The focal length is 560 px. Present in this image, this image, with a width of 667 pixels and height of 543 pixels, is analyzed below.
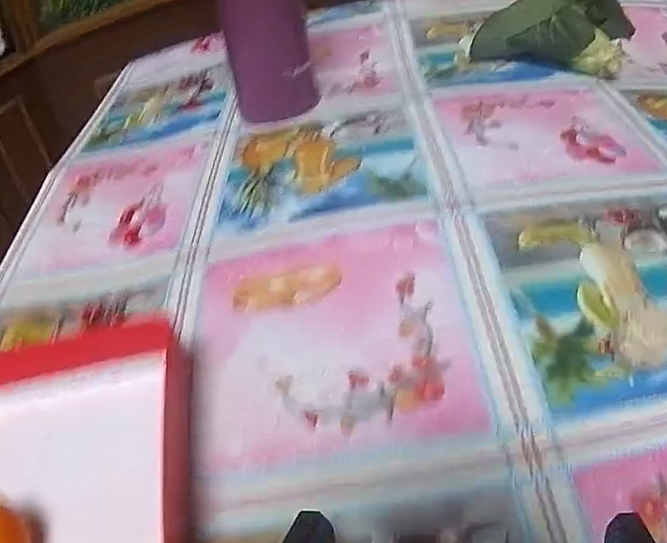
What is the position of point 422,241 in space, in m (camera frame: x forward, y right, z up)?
(0.277, 0.044, 0.015)

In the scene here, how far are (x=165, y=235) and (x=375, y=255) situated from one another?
0.136m

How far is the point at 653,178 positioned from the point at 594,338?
139mm

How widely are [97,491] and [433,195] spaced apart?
0.224m

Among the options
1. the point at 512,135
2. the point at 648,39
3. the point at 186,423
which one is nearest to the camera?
the point at 186,423

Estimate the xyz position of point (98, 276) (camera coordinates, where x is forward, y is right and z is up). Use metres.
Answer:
(0.316, -0.142, 0.003)

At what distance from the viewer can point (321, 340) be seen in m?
0.243

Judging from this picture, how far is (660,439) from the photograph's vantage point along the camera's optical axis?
173 mm

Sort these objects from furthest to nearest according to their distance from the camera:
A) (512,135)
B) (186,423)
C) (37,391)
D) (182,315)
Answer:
(512,135) → (182,315) → (37,391) → (186,423)

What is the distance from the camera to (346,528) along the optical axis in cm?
17.6

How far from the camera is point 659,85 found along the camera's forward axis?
0.391 m

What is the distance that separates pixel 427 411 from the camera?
0.205 m

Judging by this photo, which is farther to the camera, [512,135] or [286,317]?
[512,135]

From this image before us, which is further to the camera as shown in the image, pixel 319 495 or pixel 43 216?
pixel 43 216

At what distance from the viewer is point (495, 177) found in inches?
12.24

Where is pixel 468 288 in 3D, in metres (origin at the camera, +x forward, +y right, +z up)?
(0.248, 0.061, -0.007)

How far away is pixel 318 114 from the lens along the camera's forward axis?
0.411 meters

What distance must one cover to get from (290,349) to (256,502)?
0.072 meters

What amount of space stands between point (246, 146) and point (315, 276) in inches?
6.35

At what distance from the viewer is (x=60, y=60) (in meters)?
1.206

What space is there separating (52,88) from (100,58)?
0.525 feet

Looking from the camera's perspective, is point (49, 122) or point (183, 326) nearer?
point (183, 326)

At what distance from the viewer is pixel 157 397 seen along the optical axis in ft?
0.752
